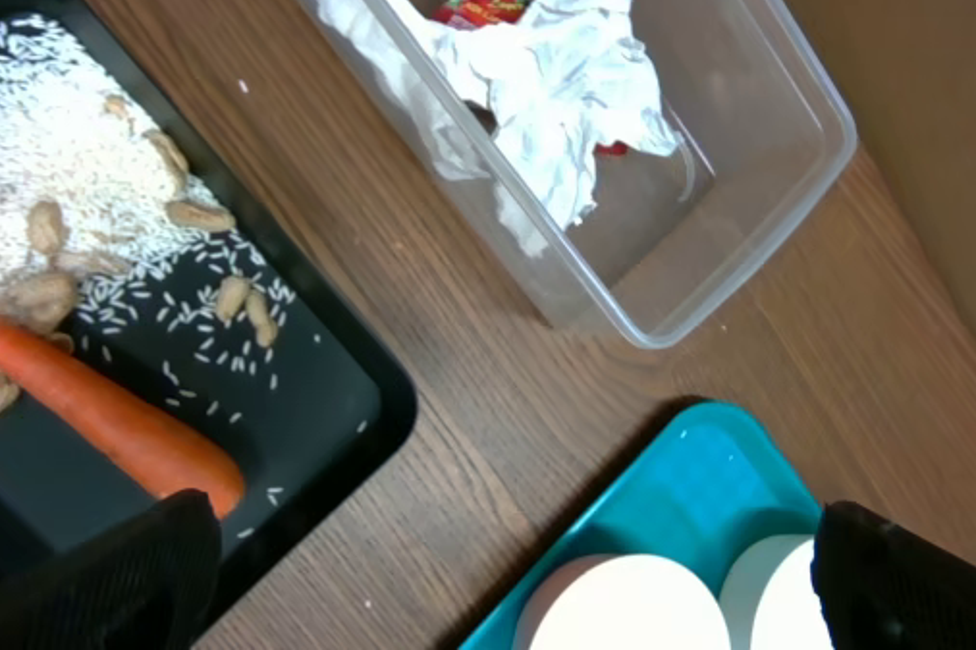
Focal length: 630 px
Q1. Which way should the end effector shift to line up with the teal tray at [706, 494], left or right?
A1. right

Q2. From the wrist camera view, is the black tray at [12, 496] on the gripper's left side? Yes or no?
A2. Yes.

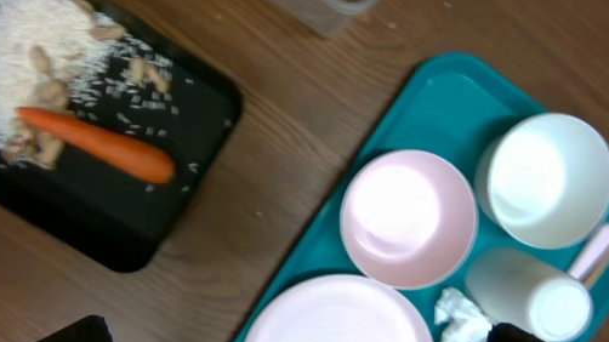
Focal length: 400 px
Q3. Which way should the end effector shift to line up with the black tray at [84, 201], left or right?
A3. left

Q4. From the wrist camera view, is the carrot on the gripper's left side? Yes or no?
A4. Yes.

